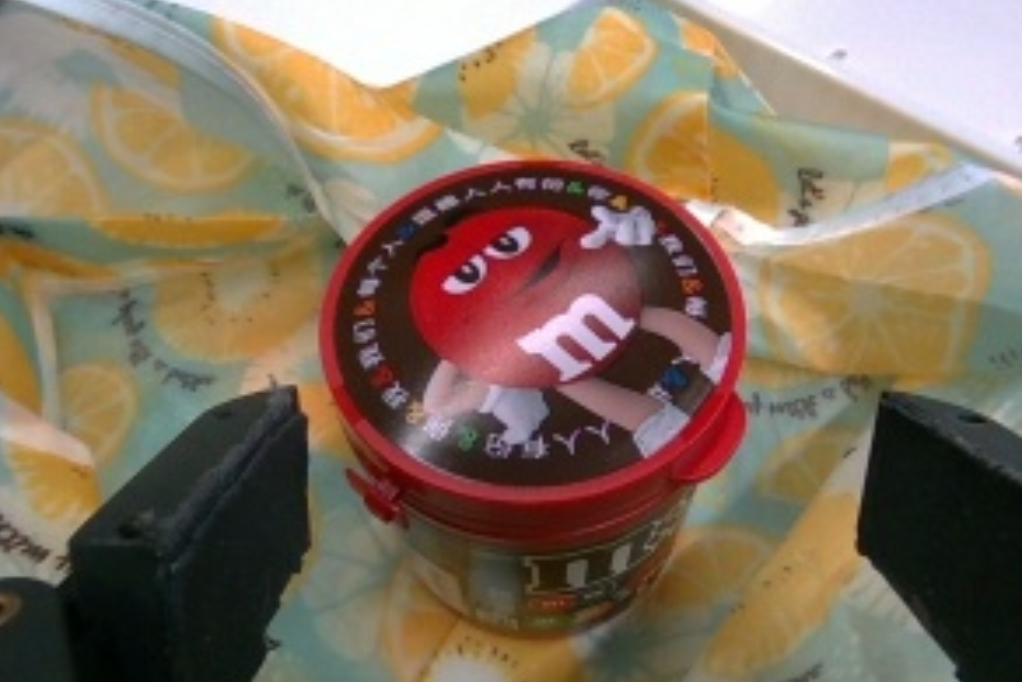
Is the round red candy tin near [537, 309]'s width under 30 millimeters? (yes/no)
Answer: No.
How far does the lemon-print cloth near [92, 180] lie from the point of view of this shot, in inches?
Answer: About 7.9 inches.
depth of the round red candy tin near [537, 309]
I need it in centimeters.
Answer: About 11.2 centimeters.
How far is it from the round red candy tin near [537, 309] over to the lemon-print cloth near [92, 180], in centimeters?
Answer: About 15.1 centimeters.
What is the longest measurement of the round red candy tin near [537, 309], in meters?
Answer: About 0.087 meters.
